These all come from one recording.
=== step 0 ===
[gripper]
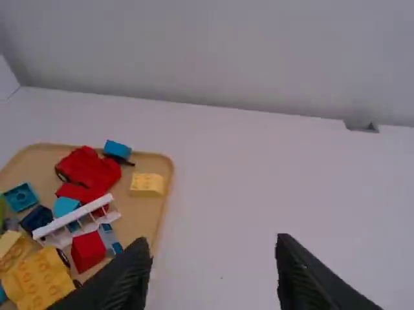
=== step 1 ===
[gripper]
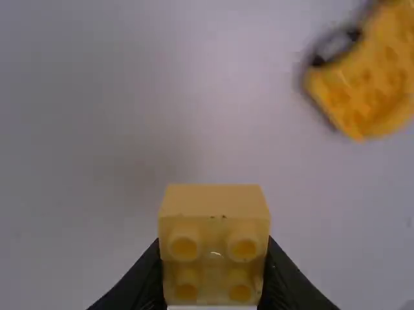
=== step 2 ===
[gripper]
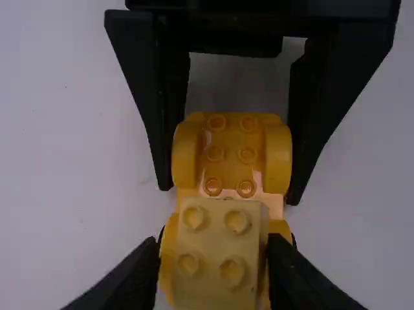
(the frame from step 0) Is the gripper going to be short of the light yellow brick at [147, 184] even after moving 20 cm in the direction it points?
Yes.
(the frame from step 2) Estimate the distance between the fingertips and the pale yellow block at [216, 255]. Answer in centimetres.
1.3
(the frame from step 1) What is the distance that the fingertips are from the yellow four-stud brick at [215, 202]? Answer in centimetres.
2.3
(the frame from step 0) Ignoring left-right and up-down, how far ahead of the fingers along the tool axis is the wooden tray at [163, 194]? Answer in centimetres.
25.1
